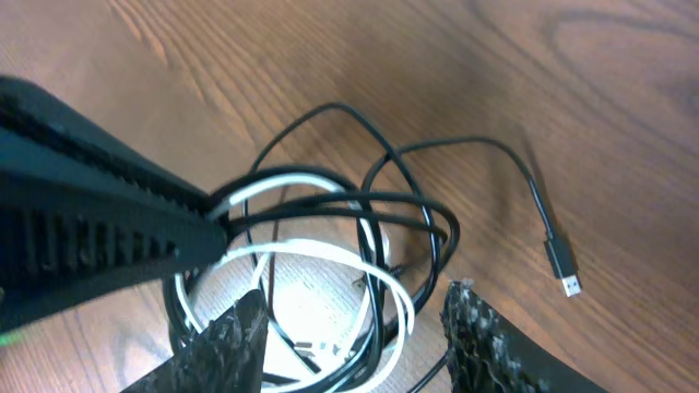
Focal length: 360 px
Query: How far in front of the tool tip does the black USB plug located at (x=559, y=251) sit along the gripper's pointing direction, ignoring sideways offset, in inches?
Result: approx. 5.6 inches
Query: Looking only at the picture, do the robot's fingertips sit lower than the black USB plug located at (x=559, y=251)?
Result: yes
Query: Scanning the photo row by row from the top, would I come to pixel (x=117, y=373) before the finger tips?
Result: no
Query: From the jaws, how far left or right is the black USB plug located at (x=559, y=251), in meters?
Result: right 0.152 meters
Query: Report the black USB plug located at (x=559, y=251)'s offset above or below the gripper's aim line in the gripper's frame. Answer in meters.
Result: down 0.070 meters
